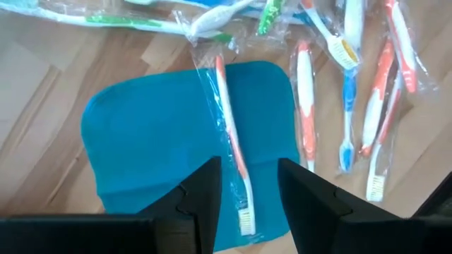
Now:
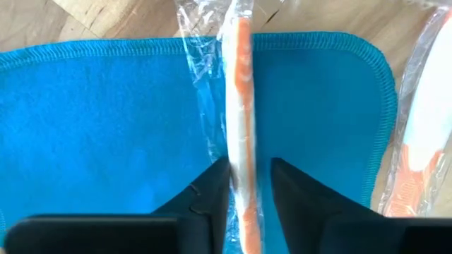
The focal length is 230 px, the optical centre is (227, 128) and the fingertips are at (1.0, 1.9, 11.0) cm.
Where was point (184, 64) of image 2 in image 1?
[198, 80]
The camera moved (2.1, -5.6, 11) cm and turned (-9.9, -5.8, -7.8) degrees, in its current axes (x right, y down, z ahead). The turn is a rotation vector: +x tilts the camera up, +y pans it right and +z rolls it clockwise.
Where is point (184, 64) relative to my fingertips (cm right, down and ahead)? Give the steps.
Same point in image 1: (198, 80)
Lens distortion: small
Without the rotation = (198, 80) rotated by (9.9, 5.8, 7.8) degrees = (230, 35)
Shift in x = 230 − 184 = 46 px
Pixels from centre = 230 − 227 = 3 px
Depth = (focal length × move right − pixels from centre × move ahead) / shift = (230 × 2.1 − 3 × 11) / 46 = (483 − 33) / 46 = 450 / 46 = 9.8 cm
Right of the camera = (x − centre x) × depth / focal length = (184 − 227) × 9.8 / 230 = -1.8 cm
Down from the camera = (y − centre y) × depth / focal length = (64 − 128) × 9.8 / 230 = -2.7 cm
From the fingertips = (right, down, depth) − fingertips = (-1.8, -2.7, 9.8) − (1.0, 1.9, 11.0) = (-2.8, -4.6, -1.2) cm
Between the fingers? no
